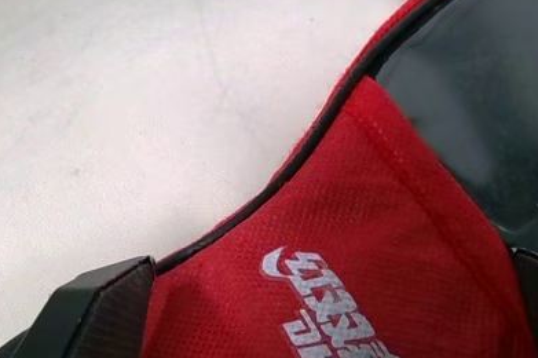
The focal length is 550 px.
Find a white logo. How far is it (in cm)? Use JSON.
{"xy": [332, 332], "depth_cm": 9.5}
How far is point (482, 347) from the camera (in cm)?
9.4
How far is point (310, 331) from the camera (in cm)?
9.5
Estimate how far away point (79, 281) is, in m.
0.09
